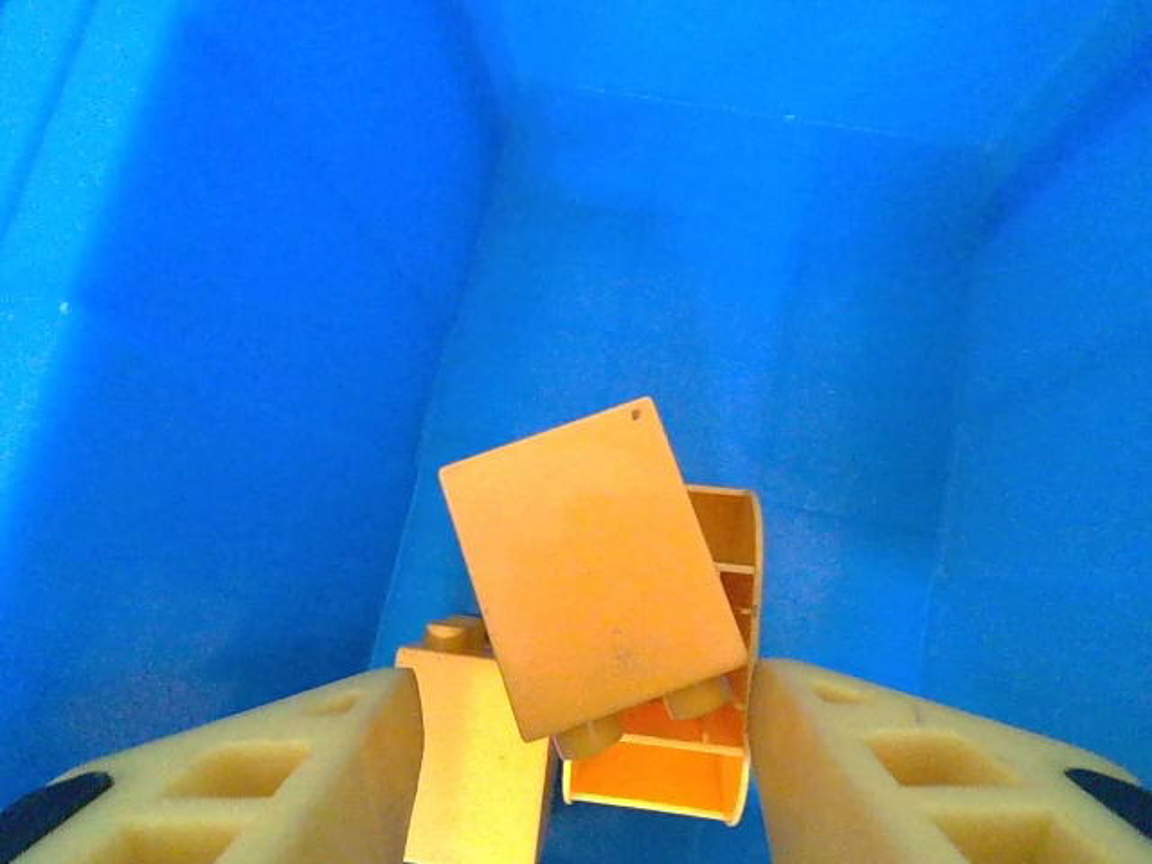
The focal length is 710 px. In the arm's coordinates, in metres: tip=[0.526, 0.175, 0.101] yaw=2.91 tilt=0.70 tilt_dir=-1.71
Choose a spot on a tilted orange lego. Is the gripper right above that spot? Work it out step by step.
Tilted orange lego: at (585, 560)
Going straight down, the gripper lands at: (586, 698)
Offset right in the image: about 0.000 m
Offset up in the image: about 0.017 m
Image right, in the arm's axes = (cos(yaw), sin(yaw)) = (cos(2.91), sin(2.91)) = (-0.973, 0.230)
Image up, in the arm's axes = (-sin(yaw), cos(yaw)) = (-0.230, -0.973)
Move = offset right * image right + offset up * image up = 0.000 * (-0.973, 0.230) + 0.017 * (-0.230, -0.973) = (-0.004, -0.017) m
Goal = tip + move = (0.526, 0.175) + (-0.004, -0.017) = (0.522, 0.158) m
Length of the move = sqrt((-0.004)^2 + (-0.017)^2) = 0.017 m
Lined up (within 0.02 m)? 0.017 < 0.02, so yes
